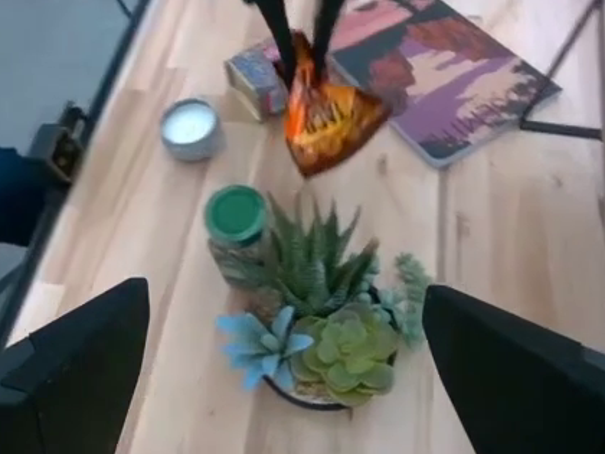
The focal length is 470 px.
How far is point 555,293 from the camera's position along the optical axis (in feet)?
1.301

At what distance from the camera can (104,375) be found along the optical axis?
7.6cm

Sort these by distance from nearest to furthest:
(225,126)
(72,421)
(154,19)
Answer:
1. (72,421)
2. (225,126)
3. (154,19)

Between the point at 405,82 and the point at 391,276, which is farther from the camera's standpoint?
the point at 405,82

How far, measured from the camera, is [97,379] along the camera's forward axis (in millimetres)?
74

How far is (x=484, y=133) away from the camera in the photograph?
0.459 meters

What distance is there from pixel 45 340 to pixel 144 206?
0.396 metres

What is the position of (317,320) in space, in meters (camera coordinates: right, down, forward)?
(0.009, 0.062, 0.312)

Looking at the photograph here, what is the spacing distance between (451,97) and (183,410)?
0.384m

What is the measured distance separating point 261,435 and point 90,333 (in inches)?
12.33

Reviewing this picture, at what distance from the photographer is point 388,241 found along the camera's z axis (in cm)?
42.1

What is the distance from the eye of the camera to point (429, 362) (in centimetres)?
37.5

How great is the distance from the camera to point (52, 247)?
42.8 cm

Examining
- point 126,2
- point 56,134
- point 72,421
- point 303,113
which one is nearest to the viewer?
point 72,421

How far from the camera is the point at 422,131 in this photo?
1.518ft

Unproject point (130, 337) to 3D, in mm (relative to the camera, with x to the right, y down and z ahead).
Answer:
(-34, 22, 88)

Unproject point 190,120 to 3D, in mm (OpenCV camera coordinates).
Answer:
(-112, -106, 453)

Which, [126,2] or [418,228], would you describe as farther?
[126,2]

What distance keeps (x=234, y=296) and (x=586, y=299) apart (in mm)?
282

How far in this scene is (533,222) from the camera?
42.5 centimetres

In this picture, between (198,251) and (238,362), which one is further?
(198,251)

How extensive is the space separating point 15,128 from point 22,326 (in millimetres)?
1351

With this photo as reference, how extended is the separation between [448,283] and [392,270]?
0.046 meters
